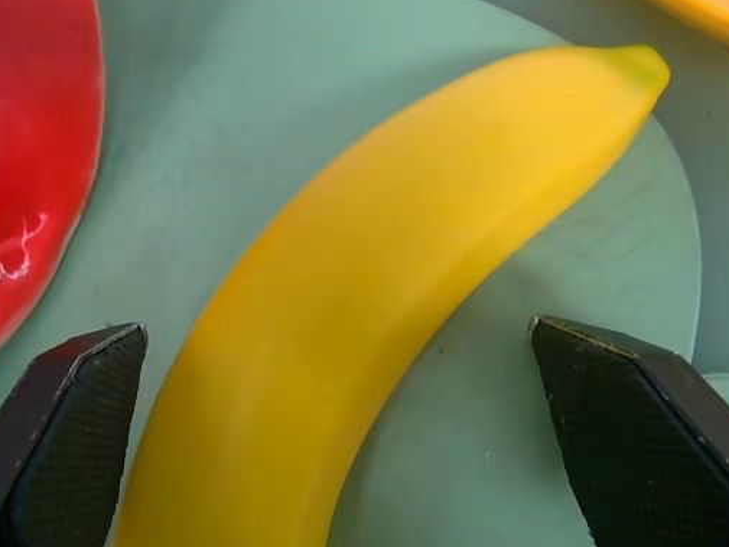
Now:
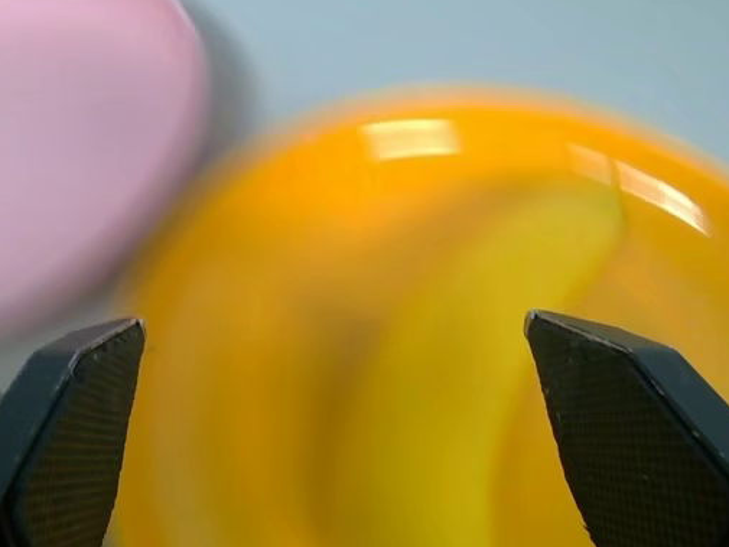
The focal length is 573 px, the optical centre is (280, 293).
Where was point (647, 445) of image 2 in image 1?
on the gripper
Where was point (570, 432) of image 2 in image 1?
on the gripper
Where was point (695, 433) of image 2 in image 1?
on the gripper
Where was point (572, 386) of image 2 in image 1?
on the gripper
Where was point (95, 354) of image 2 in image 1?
on the gripper
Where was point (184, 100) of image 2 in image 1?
out of view
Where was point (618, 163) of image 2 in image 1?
out of view
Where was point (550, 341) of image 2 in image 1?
on the gripper
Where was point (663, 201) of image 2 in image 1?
out of view
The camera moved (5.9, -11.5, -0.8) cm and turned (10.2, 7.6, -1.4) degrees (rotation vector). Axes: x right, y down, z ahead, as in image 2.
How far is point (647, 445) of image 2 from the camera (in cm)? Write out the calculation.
Match in image 1: it moves with the camera, so can't triangulate
Depth by eye ≈ 7.0 cm
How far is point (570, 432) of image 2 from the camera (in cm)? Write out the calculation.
Match in image 1: it moves with the camera, so can't triangulate
Depth by eye ≈ 8.9 cm
